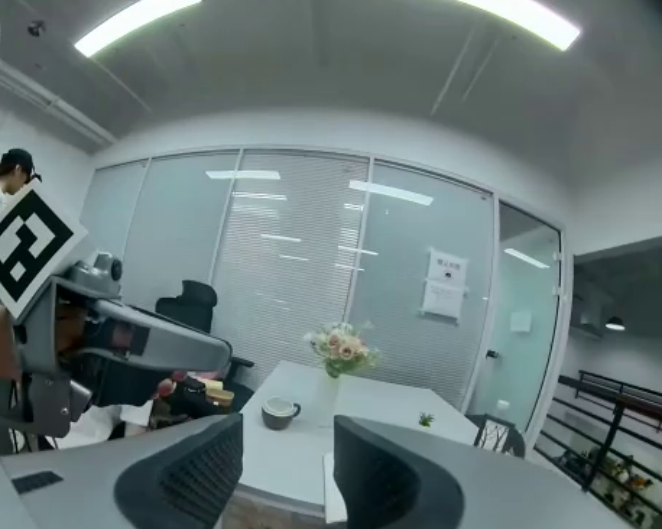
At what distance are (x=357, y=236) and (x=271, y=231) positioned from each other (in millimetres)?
634

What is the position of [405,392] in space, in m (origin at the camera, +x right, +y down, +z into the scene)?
(0.447, 0.697, 1.096)

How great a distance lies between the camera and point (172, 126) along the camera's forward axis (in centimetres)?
179.8

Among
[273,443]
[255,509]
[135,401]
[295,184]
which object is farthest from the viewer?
[295,184]

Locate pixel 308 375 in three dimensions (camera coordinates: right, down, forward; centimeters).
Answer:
(-10.7, 59.1, 107.1)

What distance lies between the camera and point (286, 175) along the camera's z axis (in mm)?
1686

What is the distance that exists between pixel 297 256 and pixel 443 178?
4.377 ft

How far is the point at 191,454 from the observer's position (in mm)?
48

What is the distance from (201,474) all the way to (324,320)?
1480 millimetres

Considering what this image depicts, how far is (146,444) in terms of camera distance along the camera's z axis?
0.044 meters

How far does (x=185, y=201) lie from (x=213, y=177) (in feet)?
1.048

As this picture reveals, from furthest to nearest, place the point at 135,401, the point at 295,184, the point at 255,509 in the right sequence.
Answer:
1. the point at 295,184
2. the point at 255,509
3. the point at 135,401

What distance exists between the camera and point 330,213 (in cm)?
163.7

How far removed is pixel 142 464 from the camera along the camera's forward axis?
33 mm

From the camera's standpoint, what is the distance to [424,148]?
1783mm

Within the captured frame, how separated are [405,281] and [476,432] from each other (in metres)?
1.047

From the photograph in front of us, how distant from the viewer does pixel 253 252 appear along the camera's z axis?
157.2cm

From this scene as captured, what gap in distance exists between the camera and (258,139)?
68.88 inches

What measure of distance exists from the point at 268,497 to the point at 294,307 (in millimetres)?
1265

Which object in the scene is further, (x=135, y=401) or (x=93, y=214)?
(x=93, y=214)

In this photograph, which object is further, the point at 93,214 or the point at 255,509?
the point at 93,214

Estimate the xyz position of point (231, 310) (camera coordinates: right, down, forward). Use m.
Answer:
(-0.736, 0.327, 1.491)

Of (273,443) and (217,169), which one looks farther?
(217,169)
